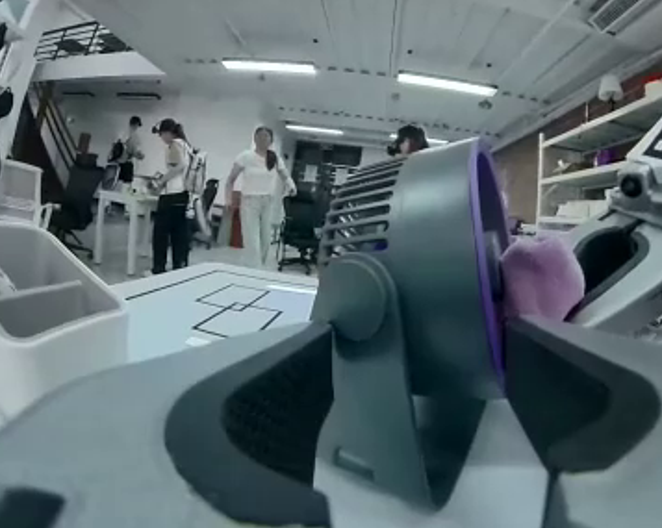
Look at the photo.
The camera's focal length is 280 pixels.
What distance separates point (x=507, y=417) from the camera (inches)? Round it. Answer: 7 in
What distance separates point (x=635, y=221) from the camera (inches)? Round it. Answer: 5 in
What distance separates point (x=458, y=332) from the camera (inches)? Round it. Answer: 4 in
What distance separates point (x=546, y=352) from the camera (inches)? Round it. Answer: 3 in
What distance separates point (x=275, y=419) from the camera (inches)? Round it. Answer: 4 in
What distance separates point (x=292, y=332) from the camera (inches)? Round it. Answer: 4 in
